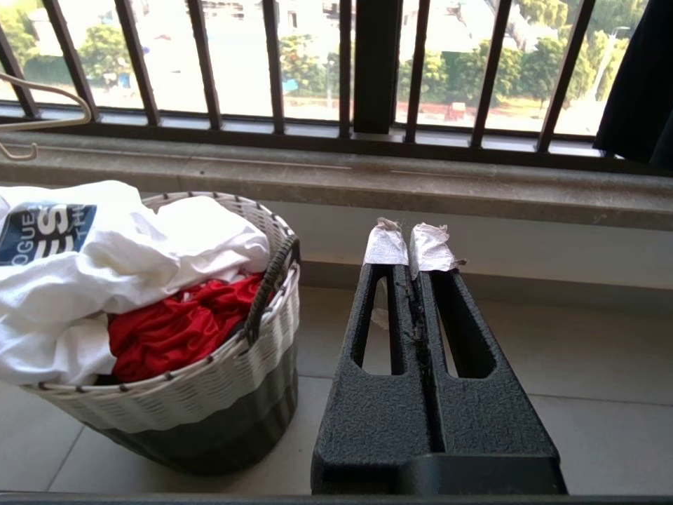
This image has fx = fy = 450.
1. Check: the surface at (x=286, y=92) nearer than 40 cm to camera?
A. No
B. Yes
A
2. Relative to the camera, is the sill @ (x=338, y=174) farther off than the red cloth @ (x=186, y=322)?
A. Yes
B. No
A
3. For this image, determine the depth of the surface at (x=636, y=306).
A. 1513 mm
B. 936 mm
B
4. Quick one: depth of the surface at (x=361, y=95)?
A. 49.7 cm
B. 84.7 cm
B
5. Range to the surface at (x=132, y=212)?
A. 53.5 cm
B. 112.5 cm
A
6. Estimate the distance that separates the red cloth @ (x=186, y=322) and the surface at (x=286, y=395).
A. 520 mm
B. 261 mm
B
